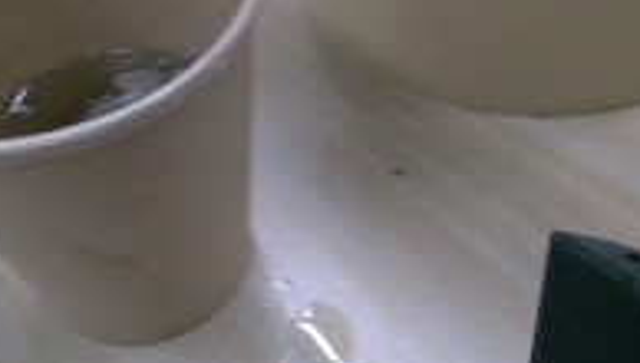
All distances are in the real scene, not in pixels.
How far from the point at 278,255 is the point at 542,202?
0.06 metres

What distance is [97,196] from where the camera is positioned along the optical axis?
10.3 centimetres

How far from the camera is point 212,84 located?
0.325 feet

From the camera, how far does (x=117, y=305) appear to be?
0.14 m

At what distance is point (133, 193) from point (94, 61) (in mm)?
66

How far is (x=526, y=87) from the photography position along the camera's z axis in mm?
189

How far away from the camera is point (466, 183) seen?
0.609 ft

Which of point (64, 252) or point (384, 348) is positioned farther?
point (384, 348)

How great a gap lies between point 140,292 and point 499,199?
0.301 feet

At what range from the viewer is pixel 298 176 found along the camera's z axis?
0.614 feet

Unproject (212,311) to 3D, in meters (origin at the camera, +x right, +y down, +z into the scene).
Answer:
(-0.025, 0.030, 0.161)

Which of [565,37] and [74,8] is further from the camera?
[565,37]

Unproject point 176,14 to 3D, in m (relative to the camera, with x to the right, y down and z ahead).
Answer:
(-0.031, -0.035, 0.152)

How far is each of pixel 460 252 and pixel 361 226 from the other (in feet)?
0.08

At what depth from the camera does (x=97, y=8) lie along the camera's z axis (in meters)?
0.15

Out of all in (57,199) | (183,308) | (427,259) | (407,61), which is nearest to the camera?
(57,199)

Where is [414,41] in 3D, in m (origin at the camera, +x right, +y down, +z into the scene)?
(0.023, -0.035, 0.191)

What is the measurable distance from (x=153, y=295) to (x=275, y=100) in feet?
0.27

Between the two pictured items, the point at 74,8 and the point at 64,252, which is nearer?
the point at 64,252

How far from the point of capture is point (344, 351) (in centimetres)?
15.8

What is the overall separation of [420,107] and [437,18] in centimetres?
2.7

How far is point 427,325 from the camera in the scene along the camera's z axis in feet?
0.53

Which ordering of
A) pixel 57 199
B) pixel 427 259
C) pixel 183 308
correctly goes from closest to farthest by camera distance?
pixel 57 199 < pixel 183 308 < pixel 427 259
